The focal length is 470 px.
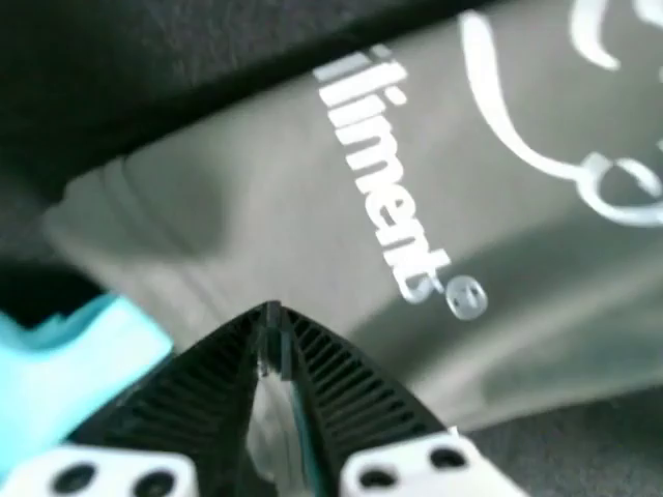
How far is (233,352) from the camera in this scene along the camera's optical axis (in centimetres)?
10.4

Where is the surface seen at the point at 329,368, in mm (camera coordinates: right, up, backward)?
(2, -26, -99)

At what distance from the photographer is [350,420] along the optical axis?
8.4 centimetres

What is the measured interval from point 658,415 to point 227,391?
17.5cm

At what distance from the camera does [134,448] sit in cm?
7.5

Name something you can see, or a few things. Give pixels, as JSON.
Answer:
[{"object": "teal shirt", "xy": [63, 352]}, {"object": "white lettering", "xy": [387, 223]}]

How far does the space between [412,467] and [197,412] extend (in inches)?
1.52

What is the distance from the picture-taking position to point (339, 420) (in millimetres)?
85

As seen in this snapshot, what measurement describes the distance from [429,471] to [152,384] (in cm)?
5.3

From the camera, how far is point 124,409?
3.31 inches

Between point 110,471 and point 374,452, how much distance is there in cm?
4.0

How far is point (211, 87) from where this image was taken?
0.157 meters

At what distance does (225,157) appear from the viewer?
153 mm

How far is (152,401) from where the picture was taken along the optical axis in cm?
8.7

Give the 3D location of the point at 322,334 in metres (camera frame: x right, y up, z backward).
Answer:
(0.001, -0.021, -0.109)
